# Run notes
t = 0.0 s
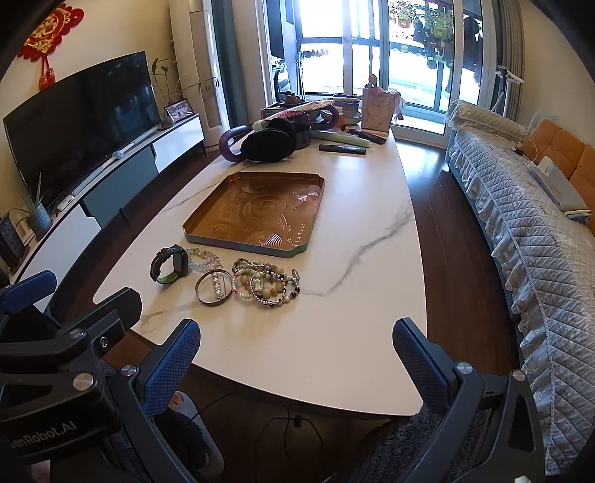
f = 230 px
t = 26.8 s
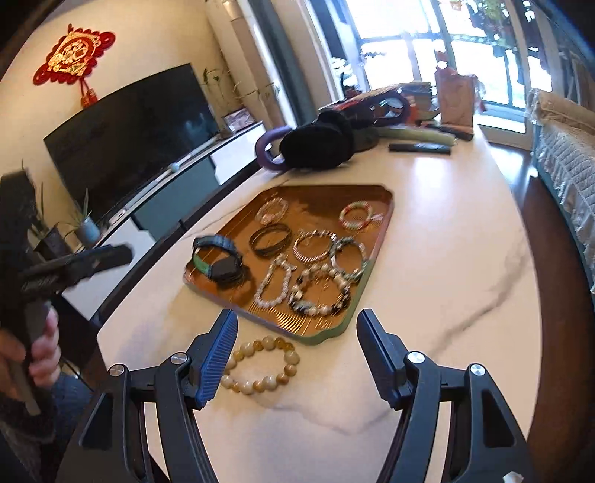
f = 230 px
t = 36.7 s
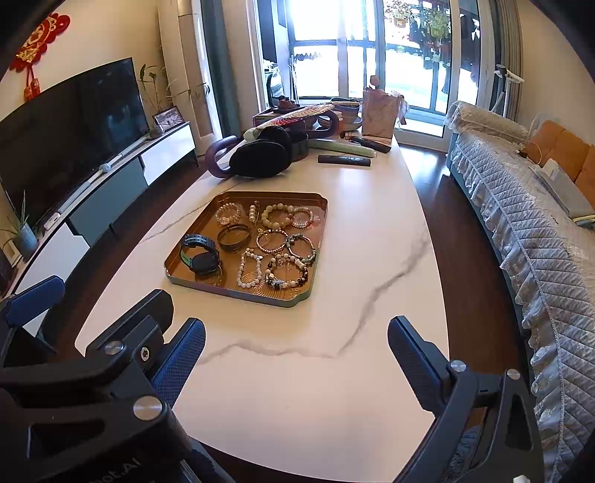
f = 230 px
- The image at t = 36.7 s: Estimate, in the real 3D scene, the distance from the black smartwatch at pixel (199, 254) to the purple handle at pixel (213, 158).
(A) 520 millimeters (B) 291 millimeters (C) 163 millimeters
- B
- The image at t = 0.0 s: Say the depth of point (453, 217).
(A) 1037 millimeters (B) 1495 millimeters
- A
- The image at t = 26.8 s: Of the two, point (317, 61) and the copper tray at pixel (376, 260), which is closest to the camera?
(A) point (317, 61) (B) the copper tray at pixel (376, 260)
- B
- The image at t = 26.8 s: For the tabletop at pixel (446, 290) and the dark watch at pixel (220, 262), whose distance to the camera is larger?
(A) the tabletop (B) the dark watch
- B
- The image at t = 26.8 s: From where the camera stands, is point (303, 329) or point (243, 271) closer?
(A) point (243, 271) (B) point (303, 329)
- B
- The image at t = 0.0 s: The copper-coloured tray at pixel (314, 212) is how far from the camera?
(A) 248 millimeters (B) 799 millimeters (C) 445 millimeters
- C
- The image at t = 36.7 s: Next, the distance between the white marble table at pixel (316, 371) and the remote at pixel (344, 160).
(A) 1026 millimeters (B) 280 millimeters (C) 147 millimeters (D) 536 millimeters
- D
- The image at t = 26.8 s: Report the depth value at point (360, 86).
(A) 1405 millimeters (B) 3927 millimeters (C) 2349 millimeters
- C
